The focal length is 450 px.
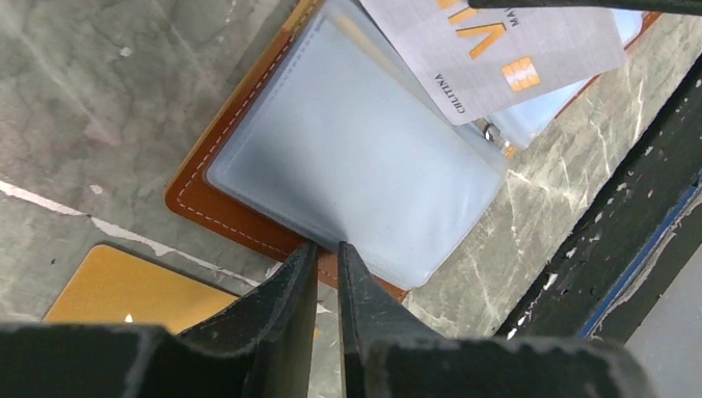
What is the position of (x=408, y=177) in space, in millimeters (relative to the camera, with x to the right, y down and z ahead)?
(19, -7, 149)

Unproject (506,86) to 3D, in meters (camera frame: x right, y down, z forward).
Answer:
(0.048, -0.035, 0.138)

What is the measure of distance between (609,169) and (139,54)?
21.2 centimetres

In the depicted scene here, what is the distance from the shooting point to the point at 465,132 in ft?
0.504

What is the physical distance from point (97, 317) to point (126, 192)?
39mm

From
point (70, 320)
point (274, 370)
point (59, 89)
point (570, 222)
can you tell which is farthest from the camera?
point (570, 222)

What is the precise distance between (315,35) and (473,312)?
152 millimetres

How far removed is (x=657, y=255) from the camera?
0.876 ft

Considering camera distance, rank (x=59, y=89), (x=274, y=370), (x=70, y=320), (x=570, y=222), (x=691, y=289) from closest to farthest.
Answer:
(x=274, y=370) < (x=59, y=89) < (x=70, y=320) < (x=570, y=222) < (x=691, y=289)

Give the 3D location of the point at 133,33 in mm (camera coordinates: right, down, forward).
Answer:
(-52, -40, 107)

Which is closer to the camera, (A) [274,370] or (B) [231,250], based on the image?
(A) [274,370]

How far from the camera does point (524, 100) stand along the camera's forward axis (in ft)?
0.463

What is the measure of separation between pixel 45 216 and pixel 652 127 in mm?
259

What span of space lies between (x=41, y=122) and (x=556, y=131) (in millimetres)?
183

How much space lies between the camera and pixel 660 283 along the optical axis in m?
0.286

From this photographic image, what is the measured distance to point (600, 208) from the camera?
0.231 meters

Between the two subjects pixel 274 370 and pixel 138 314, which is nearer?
pixel 274 370

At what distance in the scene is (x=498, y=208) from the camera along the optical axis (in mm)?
193

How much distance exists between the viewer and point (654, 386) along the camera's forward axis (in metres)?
0.361

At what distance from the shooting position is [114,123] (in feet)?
0.369

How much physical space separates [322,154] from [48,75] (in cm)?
7.0

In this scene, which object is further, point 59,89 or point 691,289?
point 691,289

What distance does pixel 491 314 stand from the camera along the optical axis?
0.728ft
